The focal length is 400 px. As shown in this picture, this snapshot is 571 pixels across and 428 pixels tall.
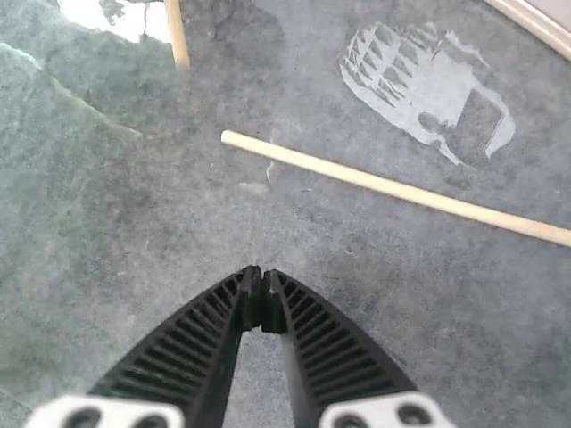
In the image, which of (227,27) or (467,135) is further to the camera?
(227,27)

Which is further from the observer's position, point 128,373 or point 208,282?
point 208,282

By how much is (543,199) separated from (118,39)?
196 mm

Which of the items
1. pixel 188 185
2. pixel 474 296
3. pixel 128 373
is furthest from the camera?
pixel 188 185

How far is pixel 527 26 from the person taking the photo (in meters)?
0.17

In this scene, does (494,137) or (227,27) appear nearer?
(494,137)

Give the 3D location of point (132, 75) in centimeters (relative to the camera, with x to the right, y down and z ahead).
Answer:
(-6.8, -6.2, 18.7)

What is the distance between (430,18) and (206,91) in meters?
0.10

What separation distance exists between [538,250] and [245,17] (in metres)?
0.16

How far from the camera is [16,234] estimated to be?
18.0 cm

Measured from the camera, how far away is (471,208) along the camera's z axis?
0.515 ft

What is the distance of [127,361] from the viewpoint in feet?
0.29

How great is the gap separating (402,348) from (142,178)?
0.13 metres

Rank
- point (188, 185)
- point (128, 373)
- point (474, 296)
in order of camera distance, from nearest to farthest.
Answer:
1. point (128, 373)
2. point (474, 296)
3. point (188, 185)

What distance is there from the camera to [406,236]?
0.16 metres

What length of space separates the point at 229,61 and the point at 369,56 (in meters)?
0.06

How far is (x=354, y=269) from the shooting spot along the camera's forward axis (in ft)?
0.52

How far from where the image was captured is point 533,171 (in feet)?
0.51

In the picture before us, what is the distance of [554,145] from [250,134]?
0.396 ft

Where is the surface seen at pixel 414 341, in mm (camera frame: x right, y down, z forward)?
(50, 49, 151)

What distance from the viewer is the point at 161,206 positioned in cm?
17.4

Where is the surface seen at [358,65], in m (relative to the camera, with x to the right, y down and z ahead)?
(0.033, -0.062, 0.174)

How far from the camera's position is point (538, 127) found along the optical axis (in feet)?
0.52
